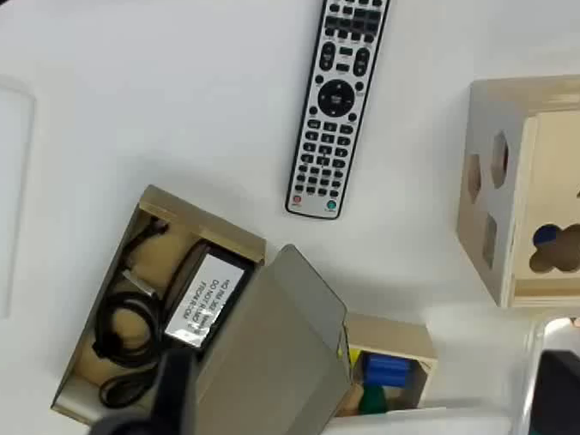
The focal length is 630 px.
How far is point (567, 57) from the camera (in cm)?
50.8
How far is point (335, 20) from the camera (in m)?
0.491
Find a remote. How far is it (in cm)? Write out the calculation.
Location: (353, 22)
Edge pixels: (306, 95), (363, 107)
Size in the image = √((363 − 306)² + (107 − 95)²) = 58 px
True size ≈ 4.8 cm
Depth = focal length × true size ÷ size in the image = 630 × 4.8 ÷ 58 = 52.1 cm
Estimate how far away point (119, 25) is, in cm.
52.5
